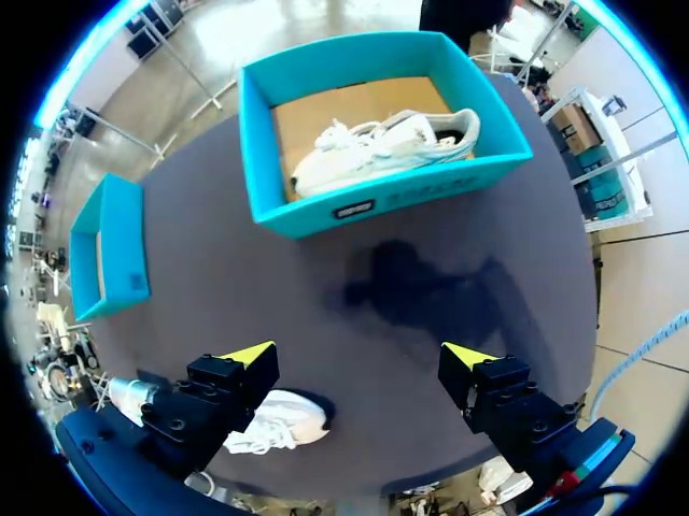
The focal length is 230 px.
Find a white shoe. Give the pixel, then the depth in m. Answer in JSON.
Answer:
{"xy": [382, 146], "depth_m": 0.258}

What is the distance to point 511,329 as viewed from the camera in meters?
0.351

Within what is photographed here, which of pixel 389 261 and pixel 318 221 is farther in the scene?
pixel 389 261

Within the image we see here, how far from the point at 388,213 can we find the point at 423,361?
0.258 metres

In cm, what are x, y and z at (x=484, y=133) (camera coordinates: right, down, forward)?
(21.4, -22.4, 29.7)

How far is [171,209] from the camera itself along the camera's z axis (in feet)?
1.197

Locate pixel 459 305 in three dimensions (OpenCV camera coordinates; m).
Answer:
(0.169, 0.070, 0.355)

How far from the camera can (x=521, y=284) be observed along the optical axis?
354 millimetres

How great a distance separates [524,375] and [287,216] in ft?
0.794

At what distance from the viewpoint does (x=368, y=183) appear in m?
0.220

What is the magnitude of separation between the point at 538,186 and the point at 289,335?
588mm

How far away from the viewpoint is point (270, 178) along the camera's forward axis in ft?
0.947

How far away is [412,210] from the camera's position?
14.15 inches

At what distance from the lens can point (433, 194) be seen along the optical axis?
318mm

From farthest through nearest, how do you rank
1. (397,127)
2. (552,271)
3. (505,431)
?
(552,271) > (397,127) > (505,431)

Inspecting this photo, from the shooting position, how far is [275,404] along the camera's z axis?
30.8 cm

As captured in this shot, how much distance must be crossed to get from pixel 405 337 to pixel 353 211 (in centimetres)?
21.6
